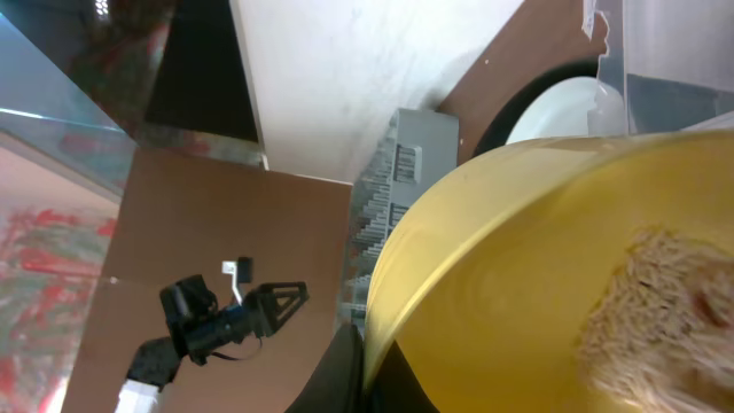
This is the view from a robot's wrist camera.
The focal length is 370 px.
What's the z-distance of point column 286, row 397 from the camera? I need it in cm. 108.3 cm.
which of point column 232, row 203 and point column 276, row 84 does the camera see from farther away Point column 232, row 203.
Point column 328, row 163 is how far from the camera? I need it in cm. 111.7 cm.
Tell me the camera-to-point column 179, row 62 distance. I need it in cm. 73.2 cm.
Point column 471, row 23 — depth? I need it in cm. 50.2 cm.
